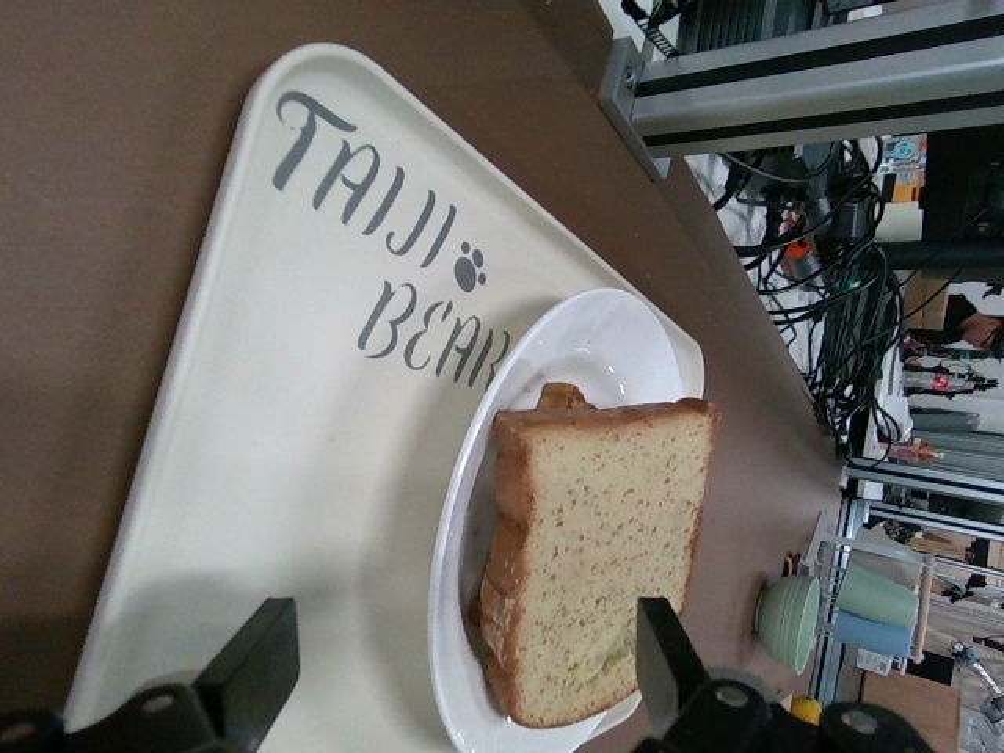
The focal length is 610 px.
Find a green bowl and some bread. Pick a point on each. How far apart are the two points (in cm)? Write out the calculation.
Green bowl: pixel (786, 615), depth ≈ 72.6 cm
Bread: pixel (598, 487), depth ≈ 24.1 cm
Gap in the image plane ≈ 38.3 cm
Depth gap = 72.6 - 24.1 = 48.5 cm
Total distance = sqrt(gap in the image plane^2 + depth gap^2) = sqrt(38.3^2 + 48.5^2) = 61.8 cm
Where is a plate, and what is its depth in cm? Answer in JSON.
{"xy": [601, 341], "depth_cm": 30.0}
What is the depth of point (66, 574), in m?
0.14
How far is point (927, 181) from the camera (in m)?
0.81
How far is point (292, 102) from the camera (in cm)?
17.7
